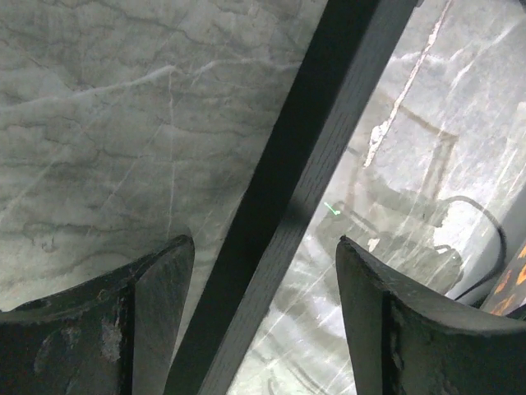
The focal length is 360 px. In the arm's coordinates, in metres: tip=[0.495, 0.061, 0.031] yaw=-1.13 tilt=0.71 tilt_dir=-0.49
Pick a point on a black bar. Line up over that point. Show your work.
Black bar: pixel (362, 24)
Going straight down, the gripper lands at: (256, 236)
Gap right in the picture ≈ 0.044 m
Gap up in the picture ≈ 0.082 m
Picture right, in the arm's axes = (cos(yaw), sin(yaw)) = (cos(-1.13), sin(-1.13)) = (0.427, -0.904)
Picture up, in the arm's axes = (-sin(yaw), cos(yaw)) = (0.904, 0.427)
Move = gap right × picture right + gap up × picture up = 0.044 × (0.427, -0.904) + 0.082 × (0.904, 0.427) = (0.093, -0.005) m
Target = tip + move = (0.495, 0.061) + (0.093, -0.005) = (0.588, 0.056) m
Distance to move = √(0.093² + (-0.005)²) = 0.093 m
Lined up already (within 0.02 m)? 0.093 ≥ 0.02, so no
